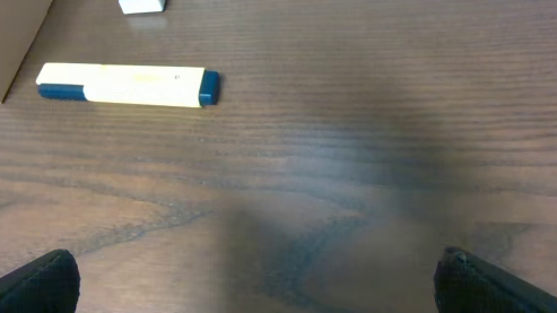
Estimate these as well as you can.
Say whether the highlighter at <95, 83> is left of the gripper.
Yes

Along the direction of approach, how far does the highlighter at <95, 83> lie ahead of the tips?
Approx. 0.152 m

